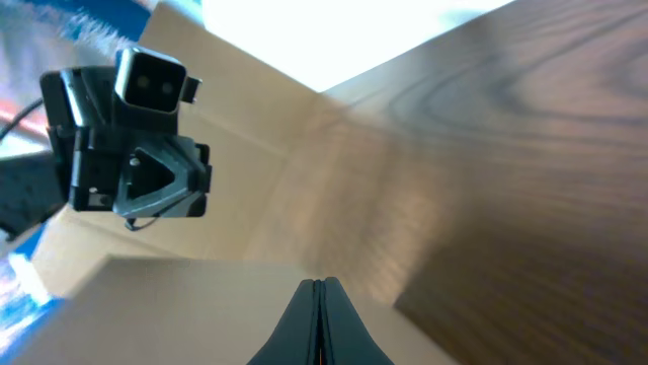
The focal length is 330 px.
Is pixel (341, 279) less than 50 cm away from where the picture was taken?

yes

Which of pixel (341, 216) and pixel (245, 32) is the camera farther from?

pixel (245, 32)

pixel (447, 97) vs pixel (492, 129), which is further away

pixel (447, 97)

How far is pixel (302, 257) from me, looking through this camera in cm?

54.8 cm

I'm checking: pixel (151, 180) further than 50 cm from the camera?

no

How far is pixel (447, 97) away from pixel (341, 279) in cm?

24.0 cm

